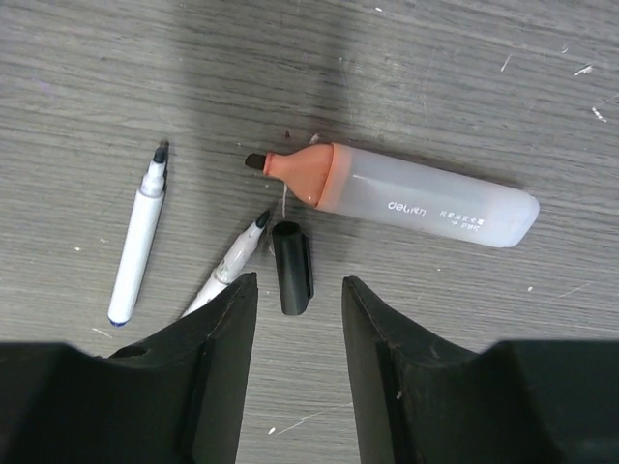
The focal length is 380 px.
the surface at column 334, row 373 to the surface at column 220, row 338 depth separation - 123 mm.
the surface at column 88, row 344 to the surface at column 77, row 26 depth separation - 80 mm.
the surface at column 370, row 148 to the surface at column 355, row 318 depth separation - 24 mm.
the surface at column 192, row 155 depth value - 128 mm.
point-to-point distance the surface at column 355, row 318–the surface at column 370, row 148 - 59 mm.
